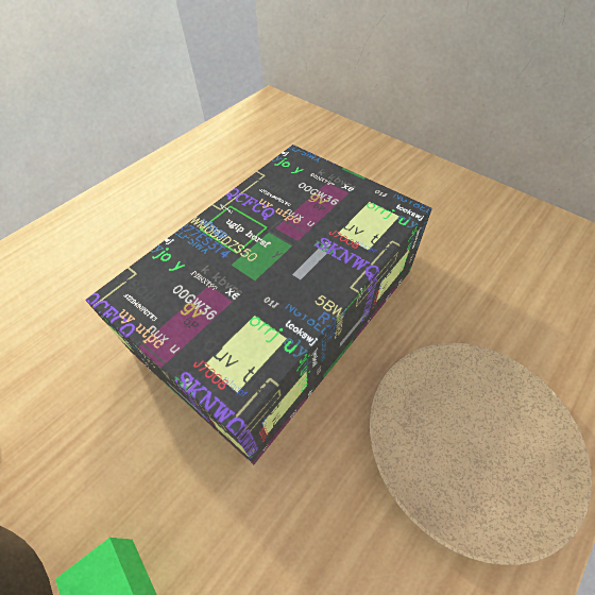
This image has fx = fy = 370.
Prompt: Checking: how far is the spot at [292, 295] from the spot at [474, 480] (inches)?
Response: 6.8

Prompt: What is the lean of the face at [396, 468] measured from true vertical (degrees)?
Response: 64

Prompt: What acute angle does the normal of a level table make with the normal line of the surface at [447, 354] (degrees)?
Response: 34

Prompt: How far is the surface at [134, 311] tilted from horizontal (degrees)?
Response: 0

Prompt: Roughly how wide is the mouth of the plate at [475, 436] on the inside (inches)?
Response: 5.4

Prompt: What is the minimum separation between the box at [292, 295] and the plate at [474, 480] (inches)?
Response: 1.5

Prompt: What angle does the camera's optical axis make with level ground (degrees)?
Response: 55

